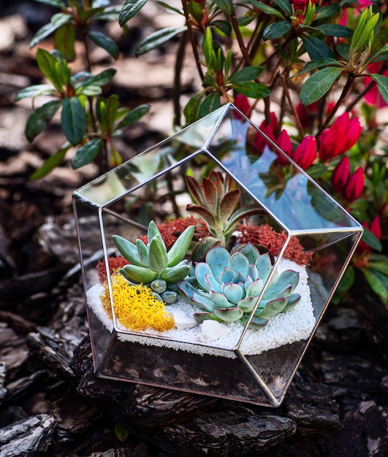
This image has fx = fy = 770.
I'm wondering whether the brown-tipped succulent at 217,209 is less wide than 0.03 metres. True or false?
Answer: false
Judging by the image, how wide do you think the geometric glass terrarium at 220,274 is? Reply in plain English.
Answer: roughly 0.202 metres
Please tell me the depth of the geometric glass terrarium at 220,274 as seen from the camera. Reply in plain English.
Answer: 0.531 metres or so.
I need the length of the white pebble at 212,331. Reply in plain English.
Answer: I'd put the white pebble at 212,331 at 0.020 metres.
